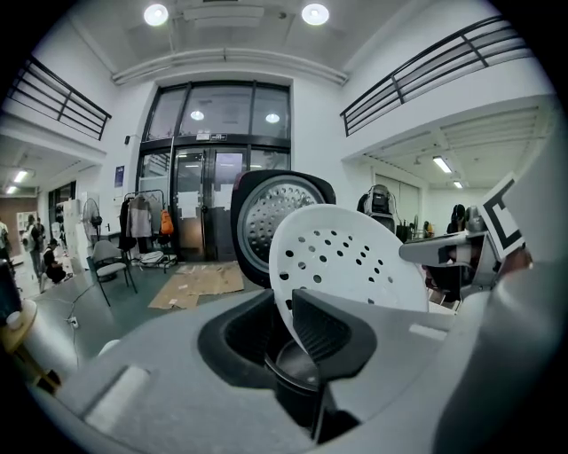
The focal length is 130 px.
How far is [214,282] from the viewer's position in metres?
1.82

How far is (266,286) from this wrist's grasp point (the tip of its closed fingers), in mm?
201

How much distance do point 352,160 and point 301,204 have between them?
3417 millimetres

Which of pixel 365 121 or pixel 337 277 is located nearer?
pixel 337 277

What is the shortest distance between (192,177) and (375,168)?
14.763 ft

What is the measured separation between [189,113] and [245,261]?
3701 millimetres

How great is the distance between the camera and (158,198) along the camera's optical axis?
203.2cm

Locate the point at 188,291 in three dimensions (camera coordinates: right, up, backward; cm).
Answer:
(-127.3, -91.3, -150.6)

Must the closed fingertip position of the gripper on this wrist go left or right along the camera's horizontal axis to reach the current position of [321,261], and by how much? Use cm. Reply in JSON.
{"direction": "right", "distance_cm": 3.9}

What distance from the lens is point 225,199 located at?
2.56 m

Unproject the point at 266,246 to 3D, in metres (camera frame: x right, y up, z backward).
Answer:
(-0.033, -0.048, -0.287)

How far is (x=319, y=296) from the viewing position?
0.09 m

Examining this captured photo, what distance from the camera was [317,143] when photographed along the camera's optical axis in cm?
260.0

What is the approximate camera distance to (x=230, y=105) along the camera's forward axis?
2.31 meters

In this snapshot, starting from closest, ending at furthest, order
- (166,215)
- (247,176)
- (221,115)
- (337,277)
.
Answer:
(337,277) < (247,176) < (166,215) < (221,115)

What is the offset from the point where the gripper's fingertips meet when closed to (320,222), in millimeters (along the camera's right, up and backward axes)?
(42, 57, -57)

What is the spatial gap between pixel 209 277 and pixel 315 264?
2.30m

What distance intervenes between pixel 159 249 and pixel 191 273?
1.17 metres

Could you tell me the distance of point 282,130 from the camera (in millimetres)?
2697

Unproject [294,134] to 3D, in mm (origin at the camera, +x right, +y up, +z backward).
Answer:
(264, 1911, -2499)

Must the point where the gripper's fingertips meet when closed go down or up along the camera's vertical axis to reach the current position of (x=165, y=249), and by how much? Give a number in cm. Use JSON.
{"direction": "down", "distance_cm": 47.8}

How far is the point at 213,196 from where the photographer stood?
249.2 centimetres

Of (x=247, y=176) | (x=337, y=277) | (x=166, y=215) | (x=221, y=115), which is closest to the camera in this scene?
(x=337, y=277)

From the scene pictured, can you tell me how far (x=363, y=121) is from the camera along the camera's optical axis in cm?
215.8

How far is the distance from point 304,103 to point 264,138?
1.32 meters

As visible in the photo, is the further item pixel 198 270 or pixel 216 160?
pixel 216 160

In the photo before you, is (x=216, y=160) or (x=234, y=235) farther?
(x=216, y=160)
